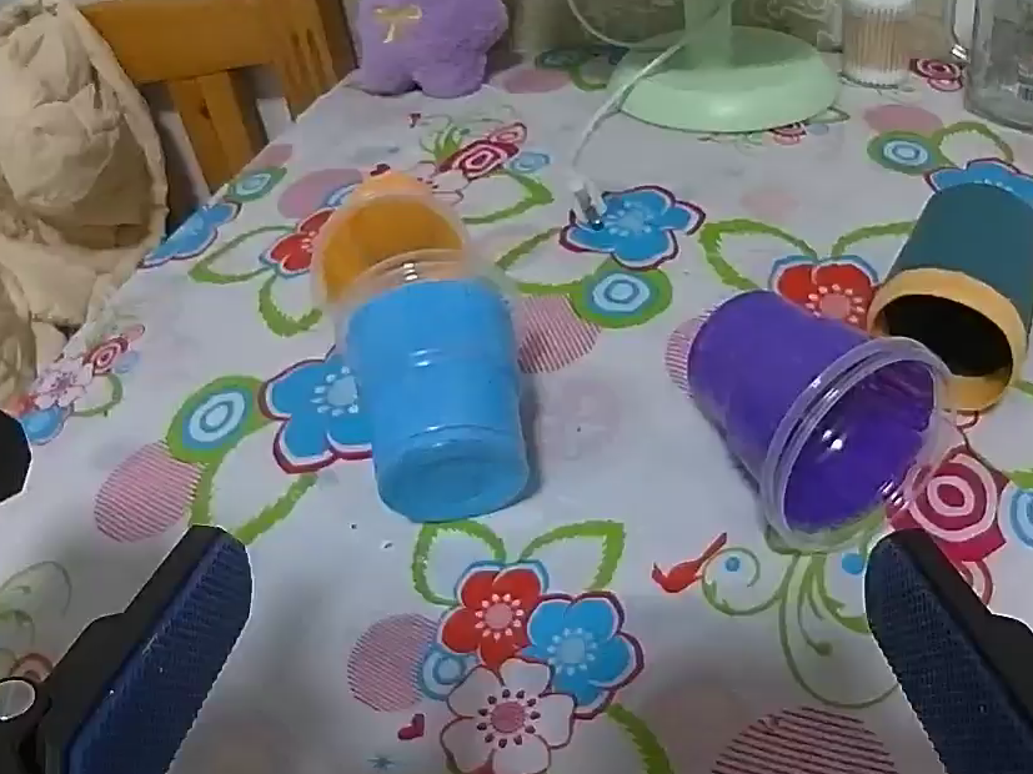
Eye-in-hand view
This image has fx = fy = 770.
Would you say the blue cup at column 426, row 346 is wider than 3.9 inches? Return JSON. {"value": false}
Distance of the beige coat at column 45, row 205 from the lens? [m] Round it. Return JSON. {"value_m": 0.64}
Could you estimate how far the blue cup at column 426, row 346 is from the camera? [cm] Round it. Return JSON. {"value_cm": 27}
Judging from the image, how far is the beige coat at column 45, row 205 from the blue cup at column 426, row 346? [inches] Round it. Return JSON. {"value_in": 24}
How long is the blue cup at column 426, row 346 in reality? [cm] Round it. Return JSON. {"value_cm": 10}
